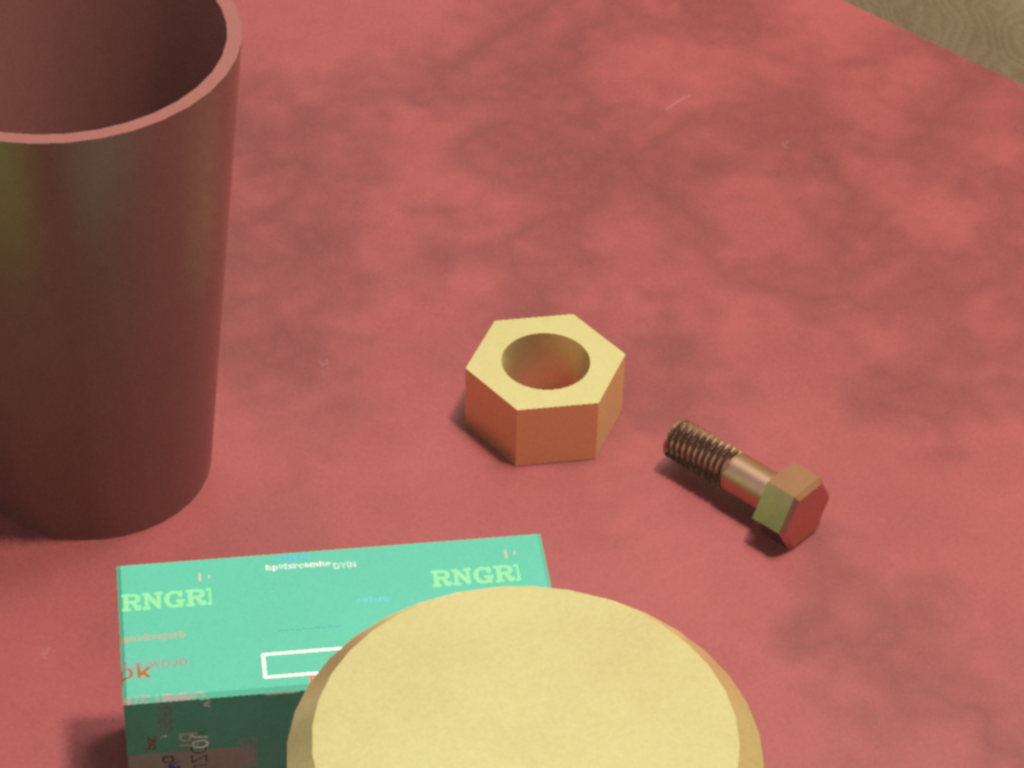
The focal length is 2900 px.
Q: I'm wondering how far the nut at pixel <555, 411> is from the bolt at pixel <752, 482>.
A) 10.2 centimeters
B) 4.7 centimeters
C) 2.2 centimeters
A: B
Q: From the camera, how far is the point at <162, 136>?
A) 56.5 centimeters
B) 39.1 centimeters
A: A
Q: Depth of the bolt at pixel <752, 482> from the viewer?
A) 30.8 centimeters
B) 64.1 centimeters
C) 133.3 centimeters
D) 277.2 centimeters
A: B
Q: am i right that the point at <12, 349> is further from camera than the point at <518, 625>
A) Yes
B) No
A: A
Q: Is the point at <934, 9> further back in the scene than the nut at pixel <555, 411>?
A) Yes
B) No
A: A
